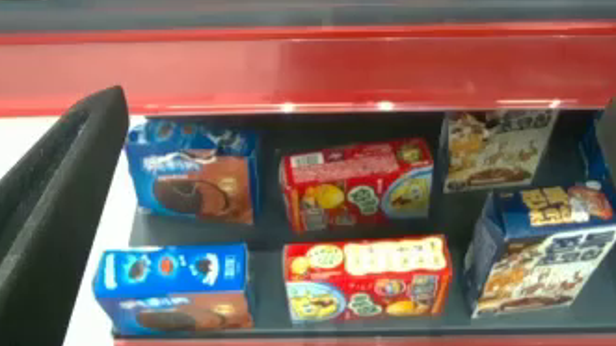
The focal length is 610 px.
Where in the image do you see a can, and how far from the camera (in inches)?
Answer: I can't see the can here.
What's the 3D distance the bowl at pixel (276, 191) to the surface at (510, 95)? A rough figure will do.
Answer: There isn't a bowl in this view.
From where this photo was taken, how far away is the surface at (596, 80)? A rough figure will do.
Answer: It's roughly 8 inches from the lens.
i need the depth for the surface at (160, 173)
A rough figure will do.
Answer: Roughly 18 inches from the viewpoint.
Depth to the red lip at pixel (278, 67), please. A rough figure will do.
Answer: The red lip at pixel (278, 67) sits about 8 inches away.
